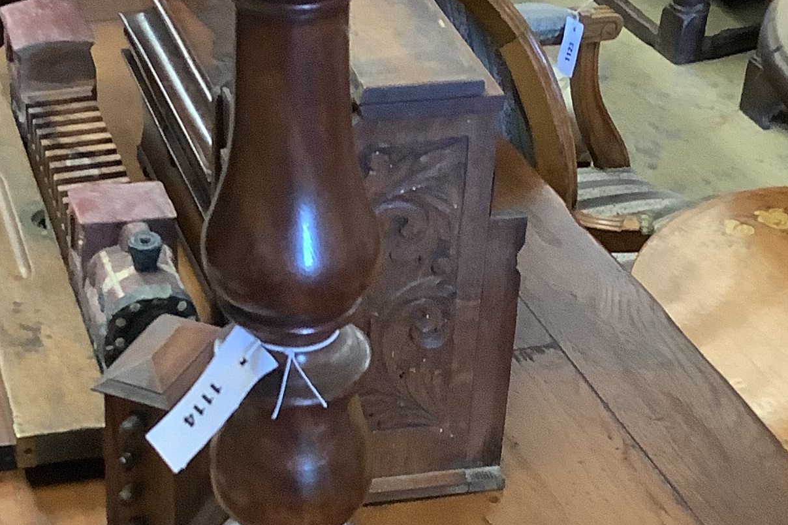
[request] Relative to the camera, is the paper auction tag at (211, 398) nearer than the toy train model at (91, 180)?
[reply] yes
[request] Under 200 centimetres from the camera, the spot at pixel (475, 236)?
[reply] yes
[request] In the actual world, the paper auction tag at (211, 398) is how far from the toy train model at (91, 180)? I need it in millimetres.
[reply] The distance is about 583 millimetres.
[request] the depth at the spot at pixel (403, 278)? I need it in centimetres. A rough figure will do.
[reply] Around 159 centimetres.
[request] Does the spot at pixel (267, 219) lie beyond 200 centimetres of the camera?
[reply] no
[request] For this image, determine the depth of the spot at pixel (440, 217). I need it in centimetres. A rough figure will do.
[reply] The depth is 158 centimetres.
